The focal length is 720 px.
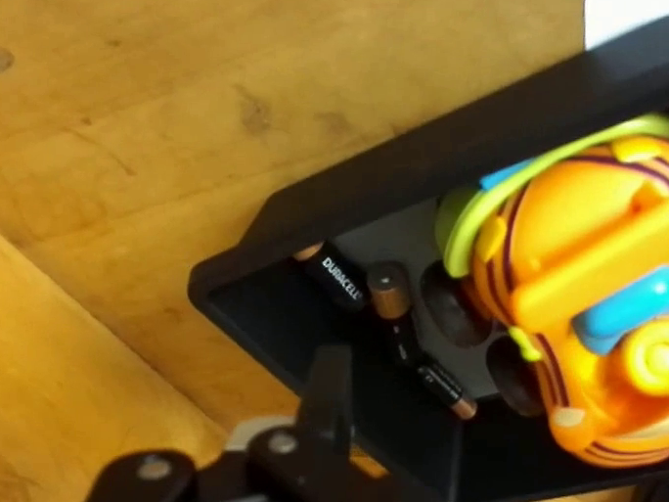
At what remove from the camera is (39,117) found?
0.250 m

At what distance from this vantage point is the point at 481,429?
31.9 centimetres

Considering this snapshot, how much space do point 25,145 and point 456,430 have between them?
20.9 centimetres

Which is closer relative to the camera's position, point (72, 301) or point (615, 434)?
point (615, 434)

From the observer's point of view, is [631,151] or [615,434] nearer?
[631,151]

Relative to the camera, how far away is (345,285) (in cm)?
26.3

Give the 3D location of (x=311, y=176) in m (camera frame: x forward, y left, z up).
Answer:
(0.244, 0.007, 0.025)

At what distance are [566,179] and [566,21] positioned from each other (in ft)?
0.171

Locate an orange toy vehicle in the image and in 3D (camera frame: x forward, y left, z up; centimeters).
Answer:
[615,264], at (16.2, -6.6, -0.3)

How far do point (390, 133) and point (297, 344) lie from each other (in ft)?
0.264

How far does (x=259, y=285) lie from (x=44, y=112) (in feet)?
0.293

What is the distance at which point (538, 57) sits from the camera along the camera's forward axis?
0.663 feet

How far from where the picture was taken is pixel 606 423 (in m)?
0.192

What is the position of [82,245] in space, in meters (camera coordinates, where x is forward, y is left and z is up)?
(0.293, 0.097, 0.002)

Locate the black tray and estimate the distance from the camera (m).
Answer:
(468, 143), 0.180 m

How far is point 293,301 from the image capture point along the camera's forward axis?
256 millimetres

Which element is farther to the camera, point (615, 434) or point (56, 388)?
point (56, 388)

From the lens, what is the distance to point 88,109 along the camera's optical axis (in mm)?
244

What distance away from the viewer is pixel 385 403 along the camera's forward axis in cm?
28.7
